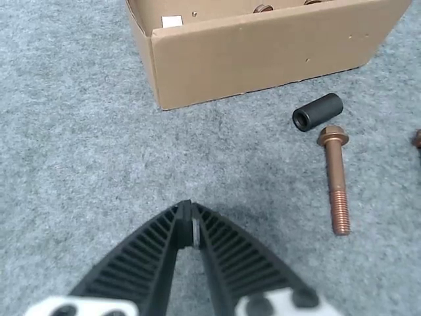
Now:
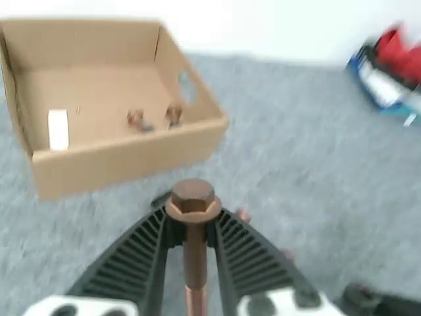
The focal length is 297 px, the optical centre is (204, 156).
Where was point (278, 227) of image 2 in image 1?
out of view
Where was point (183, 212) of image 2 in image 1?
moved
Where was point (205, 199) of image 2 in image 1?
moved
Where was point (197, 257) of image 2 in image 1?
moved
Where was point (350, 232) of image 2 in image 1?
out of view
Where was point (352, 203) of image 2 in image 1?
out of view
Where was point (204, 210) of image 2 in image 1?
moved
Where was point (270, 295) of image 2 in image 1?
on the gripper
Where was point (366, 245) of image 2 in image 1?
out of view
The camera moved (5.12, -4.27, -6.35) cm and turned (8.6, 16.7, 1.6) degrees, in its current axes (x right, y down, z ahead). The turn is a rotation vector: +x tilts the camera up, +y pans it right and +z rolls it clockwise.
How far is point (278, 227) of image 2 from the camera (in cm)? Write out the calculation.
In image 1: out of view, so can't triangulate
Depth ~ 31.8 cm
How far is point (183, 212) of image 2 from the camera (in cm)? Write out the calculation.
In image 1: it moved, so can't triangulate
Depth ~ 11.7 cm
